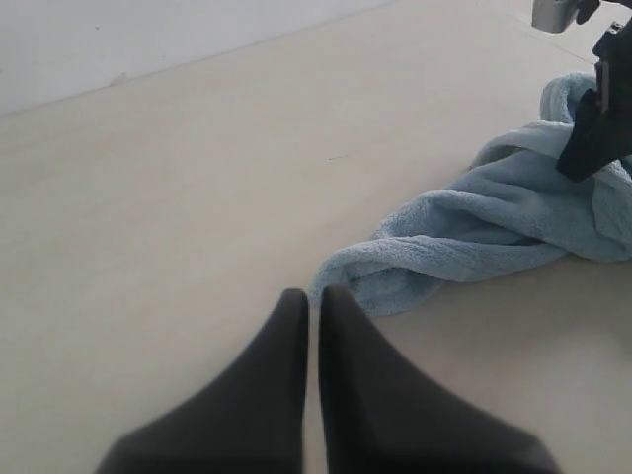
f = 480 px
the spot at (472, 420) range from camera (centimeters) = 6.2
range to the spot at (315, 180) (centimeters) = 46.0
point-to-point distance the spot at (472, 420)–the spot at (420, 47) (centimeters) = 67.5
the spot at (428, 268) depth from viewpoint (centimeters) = 32.7
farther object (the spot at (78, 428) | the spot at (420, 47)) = spot at (420, 47)
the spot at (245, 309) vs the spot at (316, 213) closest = spot at (245, 309)
